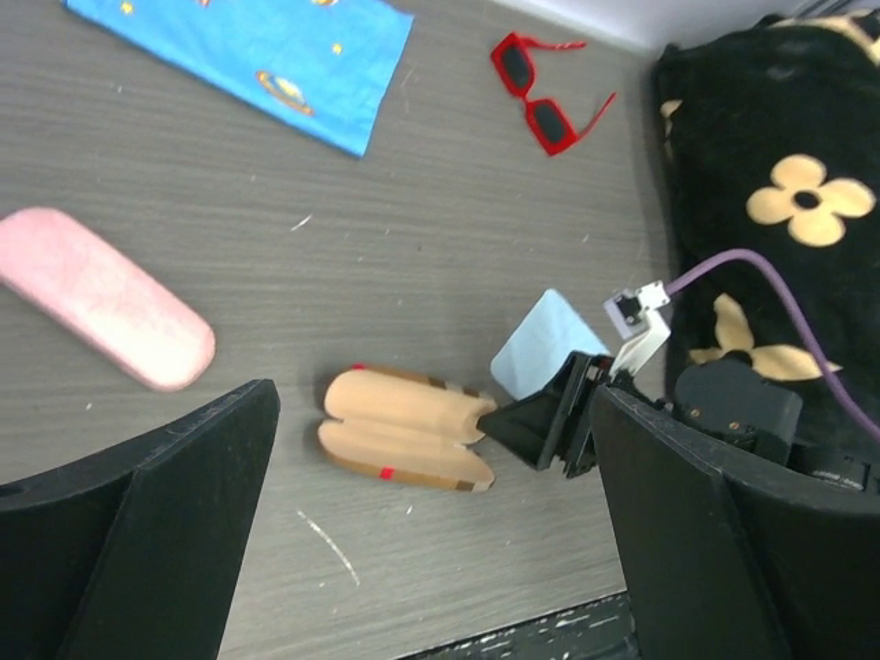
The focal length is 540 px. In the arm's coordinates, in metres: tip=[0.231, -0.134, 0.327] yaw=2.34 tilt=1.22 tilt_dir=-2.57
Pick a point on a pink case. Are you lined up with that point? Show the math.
Pink case: pixel (57, 264)
Spot straight below the gripper: (244, 454)
Offset right in the picture ≈ -0.139 m
Offset up in the picture ≈ 0.117 m
Picture right, in the arm's axes = (cos(yaw), sin(yaw)) = (cos(2.34), sin(2.34)) = (-0.696, 0.718)
Picture up, in the arm's axes = (-sin(yaw), cos(yaw)) = (-0.718, -0.696)
Move = offset right · picture right + offset up · picture up = -0.139 · (-0.696, 0.718) + 0.117 · (-0.718, -0.696) = (0.013, -0.181) m
New position = tip + move = (0.231, -0.134) + (0.013, -0.181) = (0.244, -0.315) m
Length of the move = √(0.013² + (-0.181)²) = 0.181 m
Lined up (within 0.02 m)? 0.181 ≥ 0.02, so no
